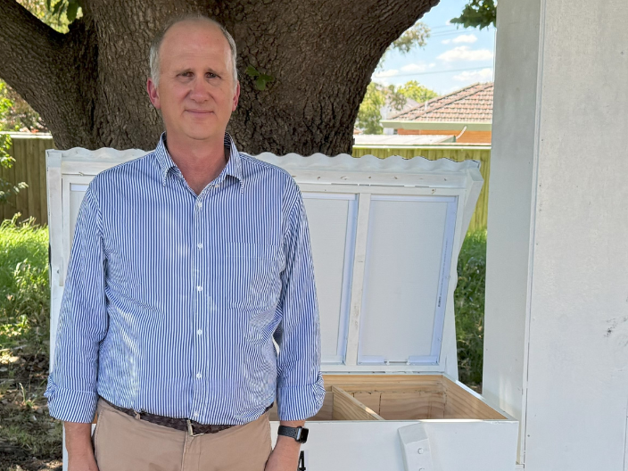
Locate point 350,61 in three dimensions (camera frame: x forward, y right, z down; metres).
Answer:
(3.91, 0.17, -0.84)

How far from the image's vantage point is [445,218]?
3198mm

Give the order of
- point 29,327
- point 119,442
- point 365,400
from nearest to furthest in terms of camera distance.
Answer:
point 119,442, point 365,400, point 29,327

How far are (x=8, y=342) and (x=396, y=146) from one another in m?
9.66

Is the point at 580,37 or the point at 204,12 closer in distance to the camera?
the point at 580,37

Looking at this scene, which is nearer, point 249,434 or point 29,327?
point 249,434

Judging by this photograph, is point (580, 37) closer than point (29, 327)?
Yes

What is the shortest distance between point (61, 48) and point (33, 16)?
1.18 feet

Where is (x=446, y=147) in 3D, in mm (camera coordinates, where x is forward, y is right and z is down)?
(12996, 2125, -1412)

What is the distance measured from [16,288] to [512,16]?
528 cm

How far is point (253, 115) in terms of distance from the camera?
377 cm

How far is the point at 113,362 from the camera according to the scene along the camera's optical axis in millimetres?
1851

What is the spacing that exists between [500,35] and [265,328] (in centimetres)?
147

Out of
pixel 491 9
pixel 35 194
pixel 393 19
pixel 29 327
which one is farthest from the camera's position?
pixel 35 194

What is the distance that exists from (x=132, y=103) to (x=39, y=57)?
0.65m

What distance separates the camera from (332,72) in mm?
3877

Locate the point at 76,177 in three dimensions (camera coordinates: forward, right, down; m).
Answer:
(2.80, -0.83, -0.20)

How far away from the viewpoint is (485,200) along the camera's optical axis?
500 inches

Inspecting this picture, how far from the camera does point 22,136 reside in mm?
12998

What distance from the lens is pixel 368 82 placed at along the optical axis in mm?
4368

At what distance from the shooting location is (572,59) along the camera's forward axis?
2.57 metres

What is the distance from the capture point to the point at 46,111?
13.9ft

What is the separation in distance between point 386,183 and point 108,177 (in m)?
1.48
